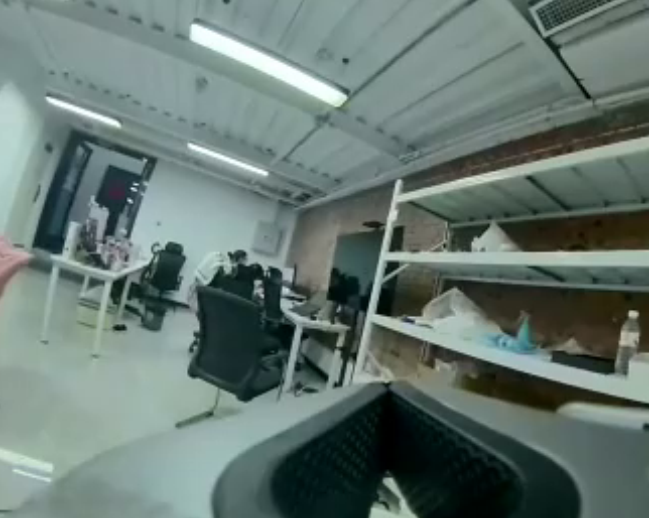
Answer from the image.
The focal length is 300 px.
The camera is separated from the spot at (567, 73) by 119 cm.
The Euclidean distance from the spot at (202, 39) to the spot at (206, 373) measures 205 cm.
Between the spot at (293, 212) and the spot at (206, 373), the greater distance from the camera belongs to the spot at (293, 212).
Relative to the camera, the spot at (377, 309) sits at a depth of 206 cm.
